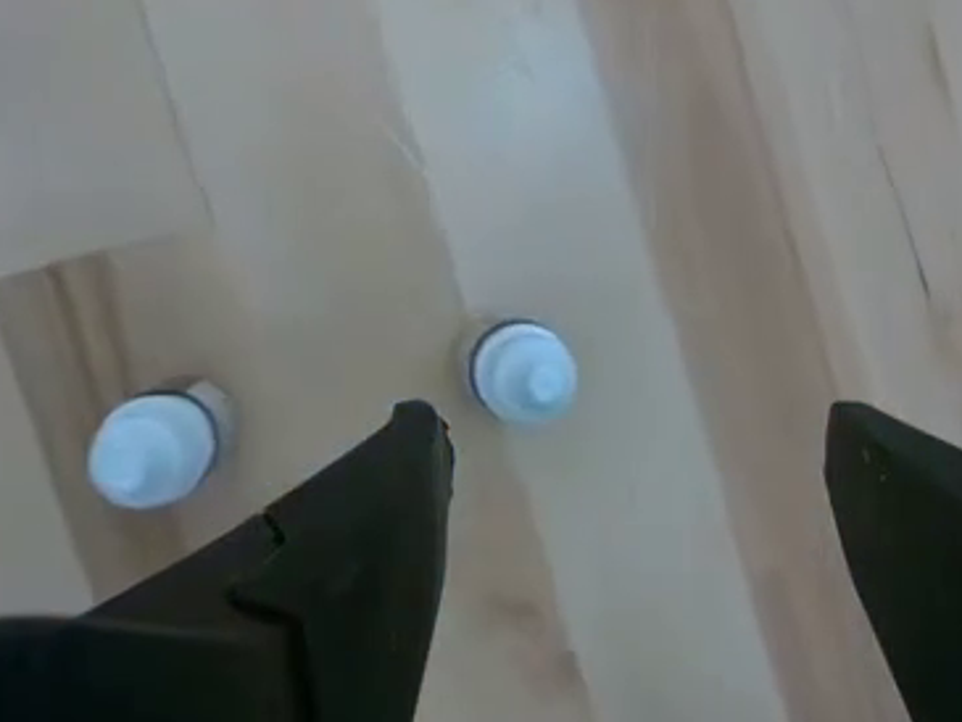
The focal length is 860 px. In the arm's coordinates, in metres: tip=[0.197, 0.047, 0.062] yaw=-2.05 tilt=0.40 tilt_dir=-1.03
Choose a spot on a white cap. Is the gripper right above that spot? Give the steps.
White cap: pixel (523, 372)
Where the gripper would land: (564, 386)
Error right in the picture: about -0.007 m
Error up in the picture: about 0.003 m
Picture right, in the arm's axes = (cos(yaw), sin(yaw)) = (cos(-2.05), sin(-2.05)) = (-0.461, -0.887)
Picture up, in the arm's axes = (-sin(yaw), cos(yaw)) = (0.887, -0.461)
Move = error right * picture right + error up * picture up = -0.007 * (-0.461, -0.887) + 0.003 * (0.887, -0.461) = (0.006, 0.005) m
New position = tip + move = (0.197, 0.047) + (0.006, 0.005) = (0.203, 0.052) m
Length of the move = sqrt(0.006^2 + 0.005^2) = 0.008 m
Lined up (within 0.02 m)? 0.008 < 0.02, so yes
